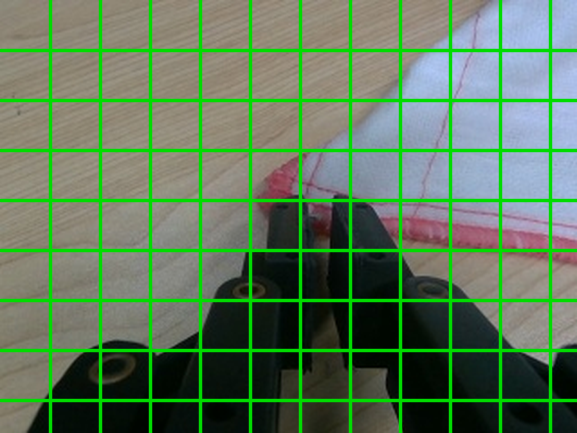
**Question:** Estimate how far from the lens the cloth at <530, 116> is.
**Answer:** Approximately 13 cm.

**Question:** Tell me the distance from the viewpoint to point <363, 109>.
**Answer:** Approximately 13 cm.

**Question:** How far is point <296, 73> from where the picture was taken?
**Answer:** Approximately 14 cm.

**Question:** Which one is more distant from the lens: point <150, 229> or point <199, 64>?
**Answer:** Point <199, 64>.

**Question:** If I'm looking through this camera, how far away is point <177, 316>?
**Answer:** Approximately 11 cm.

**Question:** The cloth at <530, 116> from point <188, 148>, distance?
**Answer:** Approximately 11 cm.

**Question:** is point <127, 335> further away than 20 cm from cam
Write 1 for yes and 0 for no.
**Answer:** 0

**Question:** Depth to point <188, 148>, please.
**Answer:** Approximately 13 cm.

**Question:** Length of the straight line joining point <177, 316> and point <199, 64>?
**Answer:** Approximately 9 cm.

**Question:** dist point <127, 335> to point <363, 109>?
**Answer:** Approximately 10 cm.

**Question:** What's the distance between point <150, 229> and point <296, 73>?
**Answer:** Approximately 7 cm.

